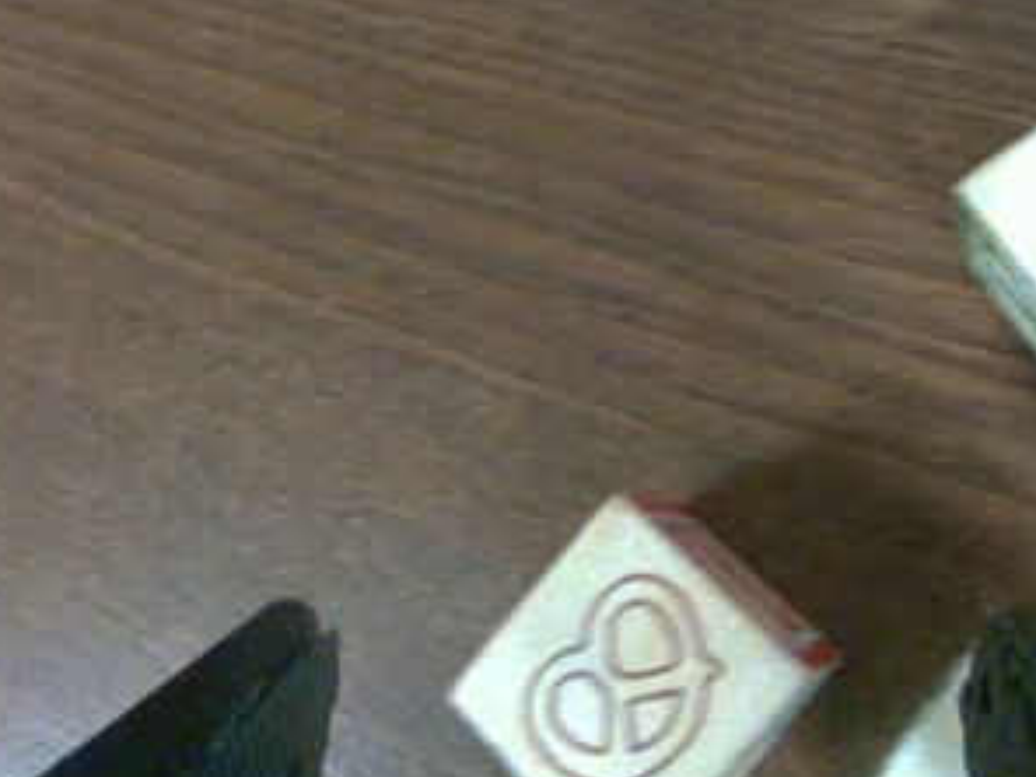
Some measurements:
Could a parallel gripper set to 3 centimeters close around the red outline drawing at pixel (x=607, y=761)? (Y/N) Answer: Y
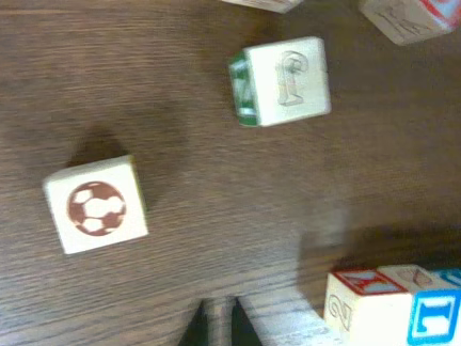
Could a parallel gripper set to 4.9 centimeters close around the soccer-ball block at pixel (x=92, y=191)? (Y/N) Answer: Y
